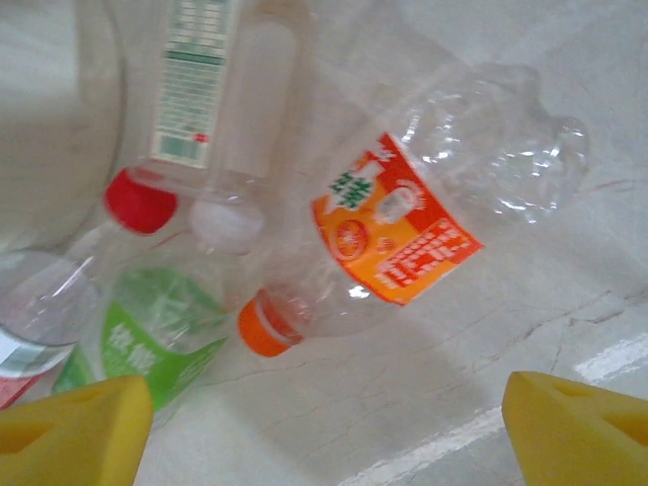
Input: How far away from the viewer does pixel (216, 164) sit (cm)? Leave out the unit.
Output: 15.8
Input: Please tell me the depth of pixel (388, 218) as seen from the camera. In cm, please. Leave out the unit.
Output: 13.4
Input: Could you estimate how far pixel (374, 374) is from the camera (cm)? Leave out the unit.
Output: 20.2
